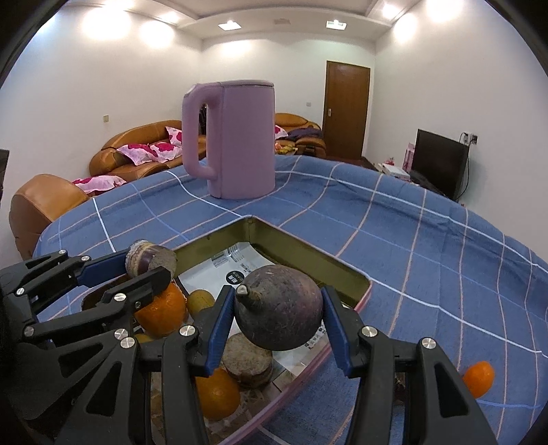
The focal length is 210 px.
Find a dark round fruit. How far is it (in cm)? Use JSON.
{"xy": [278, 308], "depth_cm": 9.1}
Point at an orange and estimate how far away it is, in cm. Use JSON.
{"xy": [218, 391], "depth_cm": 9.2}
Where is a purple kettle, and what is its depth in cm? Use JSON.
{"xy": [238, 170], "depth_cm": 34.9}
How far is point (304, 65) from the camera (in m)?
3.040
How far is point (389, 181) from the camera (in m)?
0.325
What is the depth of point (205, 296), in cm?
16.2
